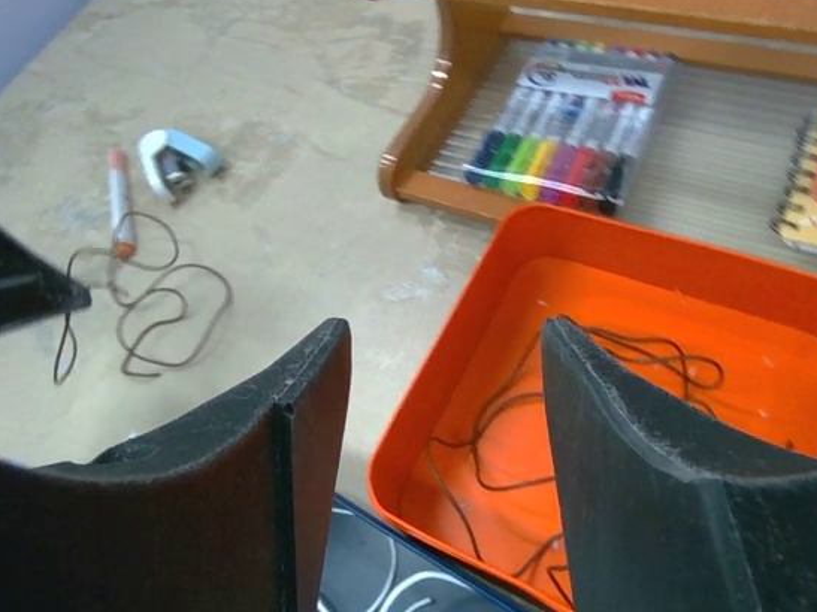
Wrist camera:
<question>quick one: does the orange tray at [638, 282] have to move left or right to line up with the gripper?</question>
<answer>left</answer>
<question>Would you say my fingertips are to the right of the stapler? True or false?</question>
<answer>true</answer>
<question>Toward the stapler in the image: is the orange tray at [638, 282] moved up or down?</question>
<answer>up</answer>
